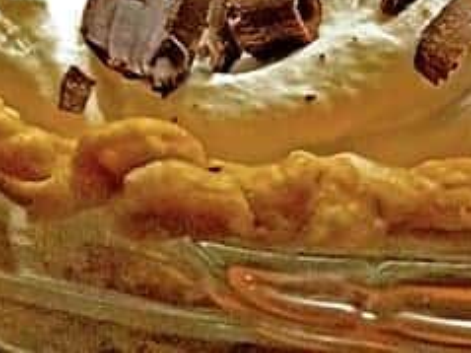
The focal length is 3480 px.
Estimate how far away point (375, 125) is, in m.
0.512
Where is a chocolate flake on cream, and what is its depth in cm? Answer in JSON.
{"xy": [272, 16], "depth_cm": 51.9}
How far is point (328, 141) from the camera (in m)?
0.511
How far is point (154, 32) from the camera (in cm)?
51.5
